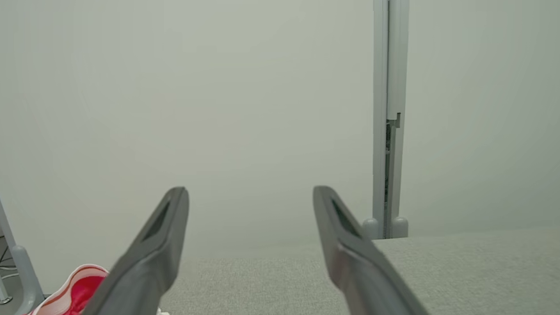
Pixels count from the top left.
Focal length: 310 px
The spot at pixel (32,105) is less than 40 centimetres from camera, true? Answer: no
How far back from the lens is the spot at pixel (32,36), in cm? Answer in a sentence. Answer: Seen from the camera, the spot at pixel (32,36) lies at a depth of 64.4 centimetres.
So how far away from us is the spot at pixel (292,212) in this picture, in cm? Answer in a sentence. Answer: Looking through the camera, the spot at pixel (292,212) is about 78.0 centimetres away.
How much extra depth does the spot at pixel (531,73) have over the spot at pixel (316,310), in cm? Answer in a sentence. Answer: Along the optical axis, the spot at pixel (531,73) is offset behind the spot at pixel (316,310) by 39.1 centimetres.
Quick one: depth of the spot at pixel (504,299), in cm? Answer in a sentence. Answer: In camera coordinates, the spot at pixel (504,299) has a depth of 31.4 centimetres.
Give me the depth of the spot at pixel (548,29). (in cm) Answer in a sentence. Answer: Seen from the camera, the spot at pixel (548,29) lies at a depth of 68.8 centimetres.
